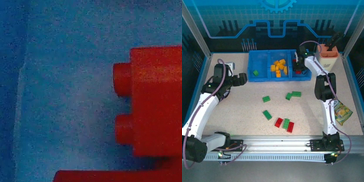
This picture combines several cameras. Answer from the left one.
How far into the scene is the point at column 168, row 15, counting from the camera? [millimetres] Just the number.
129
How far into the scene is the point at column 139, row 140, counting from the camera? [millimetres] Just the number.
100
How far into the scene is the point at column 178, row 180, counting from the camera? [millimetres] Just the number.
69
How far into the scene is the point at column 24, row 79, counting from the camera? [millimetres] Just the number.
134
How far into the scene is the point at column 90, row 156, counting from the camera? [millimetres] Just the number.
129
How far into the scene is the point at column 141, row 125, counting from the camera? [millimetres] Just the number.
100
